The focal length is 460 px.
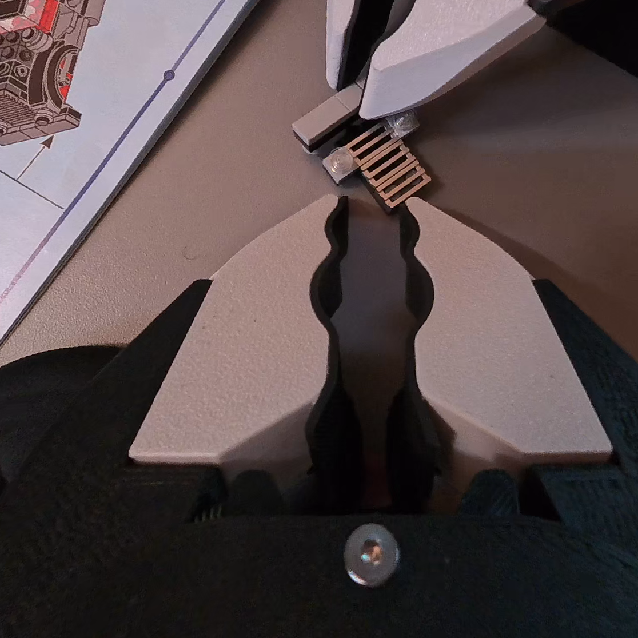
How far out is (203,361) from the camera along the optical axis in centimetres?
8.2

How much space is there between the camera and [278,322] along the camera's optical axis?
0.287 ft

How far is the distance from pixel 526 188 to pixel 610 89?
0.168ft

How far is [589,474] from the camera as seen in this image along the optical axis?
0.201ft

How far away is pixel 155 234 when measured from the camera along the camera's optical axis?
142 millimetres

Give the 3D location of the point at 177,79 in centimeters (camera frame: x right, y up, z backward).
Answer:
(-4.3, 7.6, -13.8)

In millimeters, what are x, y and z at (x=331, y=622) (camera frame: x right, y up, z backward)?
(2, -28, -51)

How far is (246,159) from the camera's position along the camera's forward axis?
14.2 cm

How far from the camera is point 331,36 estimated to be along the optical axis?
0.116m

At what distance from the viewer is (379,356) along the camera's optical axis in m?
0.143

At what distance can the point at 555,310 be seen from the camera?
83 mm

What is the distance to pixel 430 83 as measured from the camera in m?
0.107

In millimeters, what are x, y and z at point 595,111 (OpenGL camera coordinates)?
(98, 74, -141)
